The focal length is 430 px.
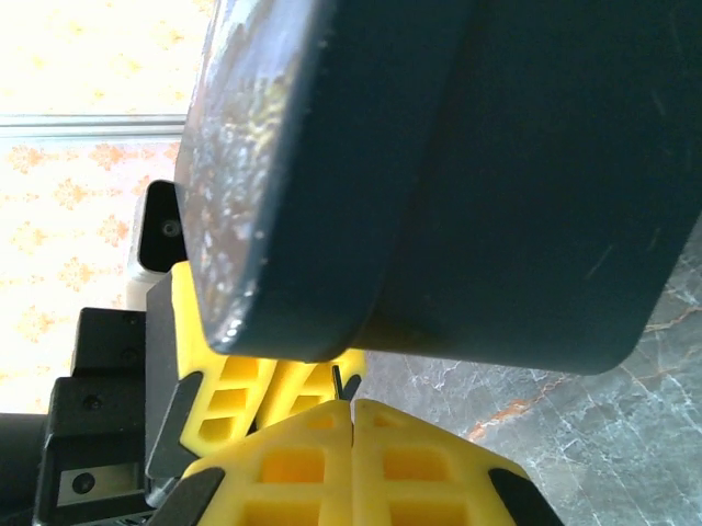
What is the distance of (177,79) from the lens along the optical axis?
70.4 cm

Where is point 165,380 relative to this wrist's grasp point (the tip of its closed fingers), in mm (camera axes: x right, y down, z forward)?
(-51, -3, 20)

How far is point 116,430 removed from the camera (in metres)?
0.14

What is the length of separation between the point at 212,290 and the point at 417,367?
0.645 feet

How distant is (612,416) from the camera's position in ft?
0.42

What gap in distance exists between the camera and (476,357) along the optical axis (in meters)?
0.07

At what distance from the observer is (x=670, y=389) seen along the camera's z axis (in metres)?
0.11

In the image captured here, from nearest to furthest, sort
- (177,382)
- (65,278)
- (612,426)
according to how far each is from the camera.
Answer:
(177,382) < (612,426) < (65,278)

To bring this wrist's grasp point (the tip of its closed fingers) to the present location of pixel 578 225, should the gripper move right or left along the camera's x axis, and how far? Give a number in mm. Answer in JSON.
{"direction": "right", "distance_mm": 32}

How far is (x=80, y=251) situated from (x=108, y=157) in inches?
7.03

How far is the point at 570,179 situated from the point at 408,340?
0.03 m

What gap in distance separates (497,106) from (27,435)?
219mm

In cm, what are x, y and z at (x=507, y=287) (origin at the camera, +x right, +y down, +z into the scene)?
(2.2, 0.4, 6.2)

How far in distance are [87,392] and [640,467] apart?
0.17 metres

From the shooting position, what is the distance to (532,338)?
0.226 feet

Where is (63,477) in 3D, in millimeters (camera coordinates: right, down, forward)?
(-89, 66, 129)

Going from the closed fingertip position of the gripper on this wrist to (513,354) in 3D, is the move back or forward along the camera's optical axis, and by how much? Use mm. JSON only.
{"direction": "back", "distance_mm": 22}

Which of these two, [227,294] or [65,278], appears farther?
[65,278]

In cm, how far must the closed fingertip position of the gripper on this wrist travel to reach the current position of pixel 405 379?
16.8

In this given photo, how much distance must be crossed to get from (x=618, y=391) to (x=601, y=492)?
0.119ft

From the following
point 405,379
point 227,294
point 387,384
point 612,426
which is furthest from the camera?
point 387,384

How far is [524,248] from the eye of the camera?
6.0 cm

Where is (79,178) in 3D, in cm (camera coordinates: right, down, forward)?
(-48.0, -14.2, 73.9)

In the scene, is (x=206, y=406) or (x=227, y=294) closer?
(x=227, y=294)

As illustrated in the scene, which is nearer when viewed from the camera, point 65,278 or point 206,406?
point 206,406

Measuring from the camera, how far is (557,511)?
153mm

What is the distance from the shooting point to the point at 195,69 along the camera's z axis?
69.1 cm
